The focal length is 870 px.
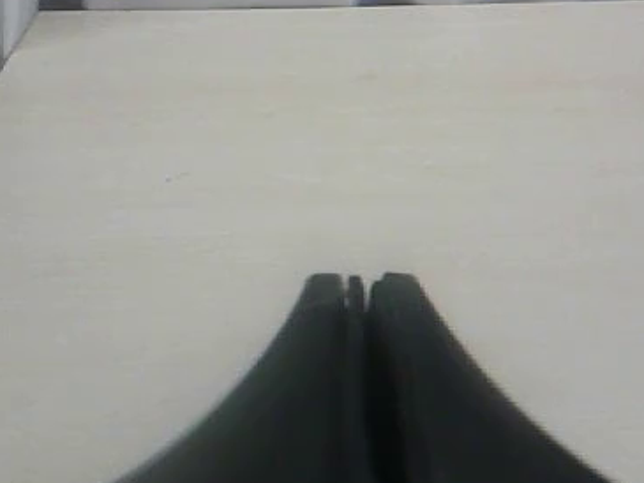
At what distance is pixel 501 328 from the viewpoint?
40.1 centimetres

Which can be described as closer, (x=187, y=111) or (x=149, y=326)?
(x=149, y=326)

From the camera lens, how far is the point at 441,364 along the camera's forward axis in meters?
0.092

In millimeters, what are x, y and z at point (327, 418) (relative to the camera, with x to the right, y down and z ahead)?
(1, 16, 81)

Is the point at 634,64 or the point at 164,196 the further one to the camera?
the point at 634,64

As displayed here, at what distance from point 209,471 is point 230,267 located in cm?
37.3

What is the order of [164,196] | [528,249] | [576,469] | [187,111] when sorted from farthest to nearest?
[187,111]
[164,196]
[528,249]
[576,469]

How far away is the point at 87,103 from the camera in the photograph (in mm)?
574

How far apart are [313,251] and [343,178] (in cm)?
6.5

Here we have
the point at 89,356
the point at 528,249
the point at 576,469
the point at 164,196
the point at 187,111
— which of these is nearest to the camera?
the point at 576,469

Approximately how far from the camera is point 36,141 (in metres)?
0.538

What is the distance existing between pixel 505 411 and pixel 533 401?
0.298 meters

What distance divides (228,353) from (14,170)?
0.660ft

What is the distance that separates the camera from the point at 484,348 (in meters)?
0.392

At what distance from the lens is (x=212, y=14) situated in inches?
26.69

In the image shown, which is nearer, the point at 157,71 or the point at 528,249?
the point at 528,249

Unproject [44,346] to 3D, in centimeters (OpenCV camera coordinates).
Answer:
(-12.3, 4.6, 40.5)

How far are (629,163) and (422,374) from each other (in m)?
0.449

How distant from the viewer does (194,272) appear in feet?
1.441

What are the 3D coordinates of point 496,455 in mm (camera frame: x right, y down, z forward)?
(15, 18, 74)

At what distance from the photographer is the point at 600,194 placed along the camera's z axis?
1.566 ft

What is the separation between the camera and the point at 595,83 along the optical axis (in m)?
0.574

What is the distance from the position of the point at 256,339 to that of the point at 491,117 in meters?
0.233
